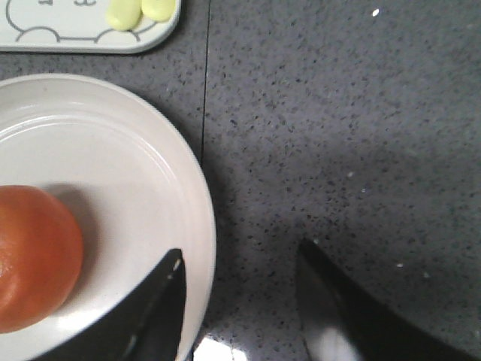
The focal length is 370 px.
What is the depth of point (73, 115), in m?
0.23
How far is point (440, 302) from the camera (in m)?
0.20
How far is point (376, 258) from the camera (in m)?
0.21
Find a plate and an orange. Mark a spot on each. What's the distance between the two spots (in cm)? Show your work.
Plate: pixel (80, 139), depth ≈ 23.4 cm
Orange: pixel (40, 236), depth ≈ 17.4 cm
Difference across the image ≈ 5.1 cm
Depth difference = 23.4 - 17.4 = 6.0 cm
Distance = sqrt(difference across the image^2 + depth difference^2) = sqrt(5.1^2 + 6.0^2) = 7.9 cm
